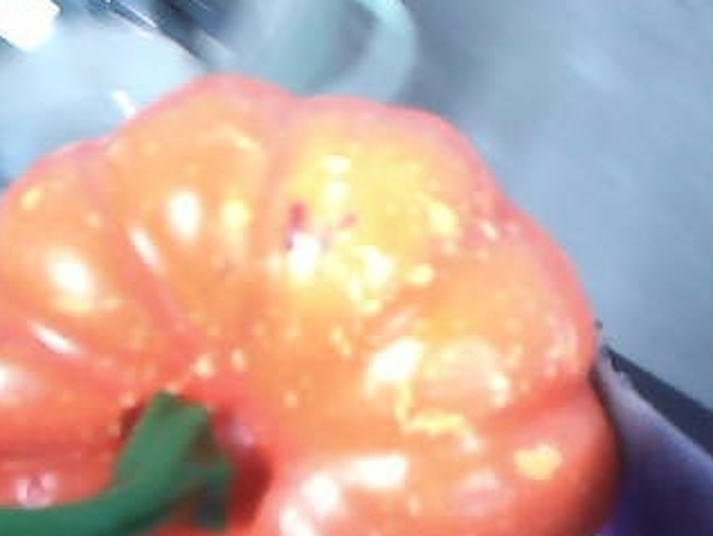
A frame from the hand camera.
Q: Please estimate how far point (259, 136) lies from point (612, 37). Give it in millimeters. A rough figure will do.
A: Around 413 millimetres.
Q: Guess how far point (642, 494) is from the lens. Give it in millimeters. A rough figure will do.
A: Looks like 96 millimetres.
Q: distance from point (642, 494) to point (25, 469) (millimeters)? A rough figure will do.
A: It's about 55 millimetres.
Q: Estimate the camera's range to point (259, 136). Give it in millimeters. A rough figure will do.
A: 101 millimetres.
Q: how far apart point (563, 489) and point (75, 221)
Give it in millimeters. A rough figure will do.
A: Somewhere around 50 millimetres.
